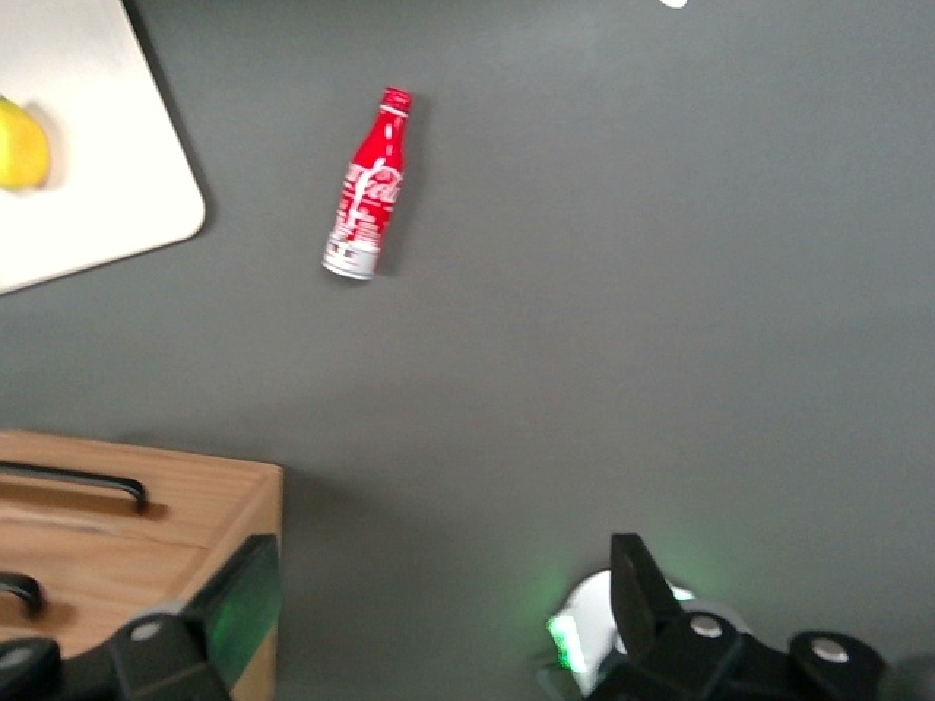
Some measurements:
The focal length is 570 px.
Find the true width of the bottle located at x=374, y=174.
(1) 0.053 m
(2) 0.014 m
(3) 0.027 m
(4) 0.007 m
(1)
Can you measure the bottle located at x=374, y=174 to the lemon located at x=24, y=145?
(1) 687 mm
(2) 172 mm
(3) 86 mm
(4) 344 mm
(4)
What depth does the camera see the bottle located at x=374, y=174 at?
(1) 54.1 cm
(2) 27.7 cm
(1)
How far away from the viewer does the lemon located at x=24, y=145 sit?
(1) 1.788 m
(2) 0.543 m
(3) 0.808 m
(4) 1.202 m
(2)
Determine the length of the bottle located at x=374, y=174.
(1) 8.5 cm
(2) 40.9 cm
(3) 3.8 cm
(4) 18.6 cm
(4)
